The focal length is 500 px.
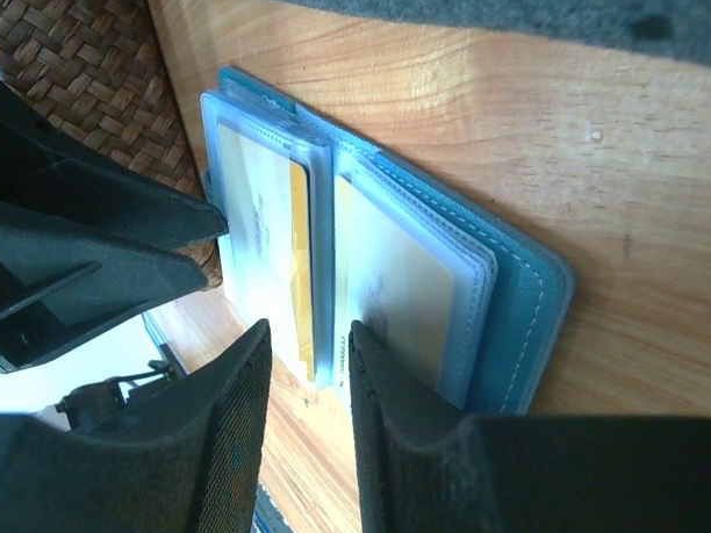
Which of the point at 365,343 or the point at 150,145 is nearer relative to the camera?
the point at 365,343

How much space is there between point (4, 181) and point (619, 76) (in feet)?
0.686

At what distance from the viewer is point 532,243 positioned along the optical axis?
0.092 m

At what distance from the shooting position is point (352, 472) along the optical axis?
0.700 feet

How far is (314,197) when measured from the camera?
139mm

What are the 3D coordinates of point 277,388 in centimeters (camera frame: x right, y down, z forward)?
(-4.3, 6.7, 27.3)

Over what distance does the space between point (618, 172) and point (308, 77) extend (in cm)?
9.6

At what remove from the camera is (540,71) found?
8.3cm

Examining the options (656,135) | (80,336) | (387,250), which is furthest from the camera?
(80,336)

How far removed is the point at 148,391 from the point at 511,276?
58.5cm

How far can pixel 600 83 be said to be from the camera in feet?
0.247

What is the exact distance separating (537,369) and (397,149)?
59 millimetres

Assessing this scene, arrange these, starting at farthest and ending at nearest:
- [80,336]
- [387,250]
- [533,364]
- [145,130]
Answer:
[145,130] → [80,336] → [387,250] → [533,364]

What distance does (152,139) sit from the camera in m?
0.261

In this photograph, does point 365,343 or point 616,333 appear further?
point 365,343

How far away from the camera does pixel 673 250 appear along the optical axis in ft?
0.243

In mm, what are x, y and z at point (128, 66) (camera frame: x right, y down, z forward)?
(-119, -105, 254)

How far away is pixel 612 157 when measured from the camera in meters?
0.077

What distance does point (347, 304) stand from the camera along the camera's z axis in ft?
0.491

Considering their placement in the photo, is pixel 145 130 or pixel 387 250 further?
pixel 145 130

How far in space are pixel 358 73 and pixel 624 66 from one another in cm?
6.8

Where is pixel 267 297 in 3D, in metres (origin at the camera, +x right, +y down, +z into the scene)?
(-0.033, 0.012, 0.184)

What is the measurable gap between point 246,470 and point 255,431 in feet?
0.040
